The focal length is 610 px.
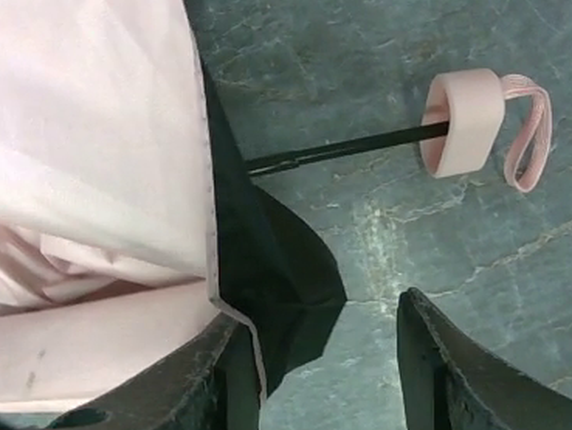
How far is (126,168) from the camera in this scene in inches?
6.98

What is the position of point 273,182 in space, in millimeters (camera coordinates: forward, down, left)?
(284, -15, 5)

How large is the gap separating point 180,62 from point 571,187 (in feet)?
0.680

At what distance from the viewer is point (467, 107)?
236 millimetres

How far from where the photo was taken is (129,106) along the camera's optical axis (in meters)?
0.172

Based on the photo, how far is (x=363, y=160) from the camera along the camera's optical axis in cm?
28.5

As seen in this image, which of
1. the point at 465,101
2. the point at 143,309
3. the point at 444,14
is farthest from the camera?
the point at 444,14

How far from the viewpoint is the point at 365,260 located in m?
0.287

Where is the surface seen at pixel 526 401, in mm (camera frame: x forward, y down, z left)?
(77, 25, -32)

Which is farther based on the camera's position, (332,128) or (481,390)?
(332,128)

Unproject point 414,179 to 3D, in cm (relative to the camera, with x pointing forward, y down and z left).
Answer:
(28.6, -1.7, -6.1)

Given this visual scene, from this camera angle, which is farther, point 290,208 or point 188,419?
point 290,208

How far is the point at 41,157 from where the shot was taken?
176mm

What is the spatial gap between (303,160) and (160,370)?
0.616 ft

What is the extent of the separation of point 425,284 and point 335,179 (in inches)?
2.63

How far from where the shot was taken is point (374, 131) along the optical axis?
0.932 ft

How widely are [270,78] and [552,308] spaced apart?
176mm

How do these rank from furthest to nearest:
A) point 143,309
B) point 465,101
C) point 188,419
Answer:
point 465,101 → point 143,309 → point 188,419

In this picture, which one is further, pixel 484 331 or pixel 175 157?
pixel 484 331

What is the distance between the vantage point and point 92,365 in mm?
210

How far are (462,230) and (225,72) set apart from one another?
13.4 cm

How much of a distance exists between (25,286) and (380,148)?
0.154 meters

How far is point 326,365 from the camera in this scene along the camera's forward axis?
0.290m
